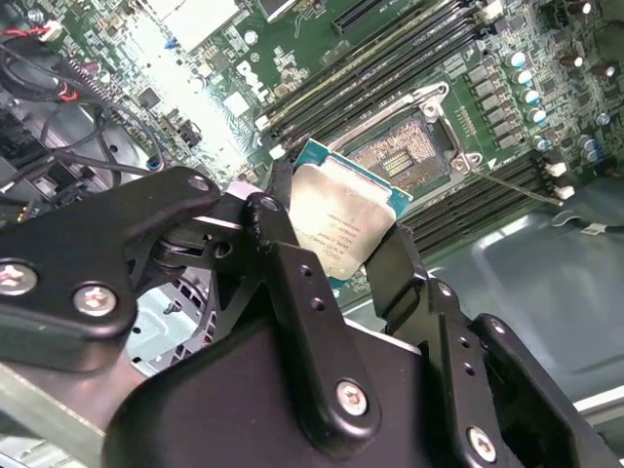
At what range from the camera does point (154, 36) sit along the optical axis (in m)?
0.236

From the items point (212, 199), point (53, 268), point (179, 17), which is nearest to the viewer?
point (53, 268)

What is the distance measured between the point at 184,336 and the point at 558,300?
23.2cm

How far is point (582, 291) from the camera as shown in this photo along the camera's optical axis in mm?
225

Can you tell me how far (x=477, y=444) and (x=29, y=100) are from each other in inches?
11.57

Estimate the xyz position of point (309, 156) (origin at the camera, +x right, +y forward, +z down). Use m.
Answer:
(0.000, 0.136, -0.027)

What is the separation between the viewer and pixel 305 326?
0.071 m

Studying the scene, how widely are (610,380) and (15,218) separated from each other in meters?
0.304

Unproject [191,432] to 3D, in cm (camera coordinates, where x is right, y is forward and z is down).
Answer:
(-1.6, 5.3, 2.8)

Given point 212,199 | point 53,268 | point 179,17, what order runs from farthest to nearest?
point 179,17 > point 212,199 > point 53,268

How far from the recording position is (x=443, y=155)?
268 mm

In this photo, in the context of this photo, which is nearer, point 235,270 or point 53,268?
point 53,268

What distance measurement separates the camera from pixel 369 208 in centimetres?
14.3

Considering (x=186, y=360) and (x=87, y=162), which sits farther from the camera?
(x=87, y=162)

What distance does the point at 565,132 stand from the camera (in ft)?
0.861

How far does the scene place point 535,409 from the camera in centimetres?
9.3

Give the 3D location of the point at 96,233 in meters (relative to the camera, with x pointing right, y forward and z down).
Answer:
(-0.040, 0.071, 0.000)

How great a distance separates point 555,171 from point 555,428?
21.8 cm

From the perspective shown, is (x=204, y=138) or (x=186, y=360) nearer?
(x=186, y=360)

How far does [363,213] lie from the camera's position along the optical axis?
14.4 cm

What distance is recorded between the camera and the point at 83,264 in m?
0.064

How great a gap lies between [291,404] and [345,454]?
0.011 m

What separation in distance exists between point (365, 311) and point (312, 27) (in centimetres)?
21.5
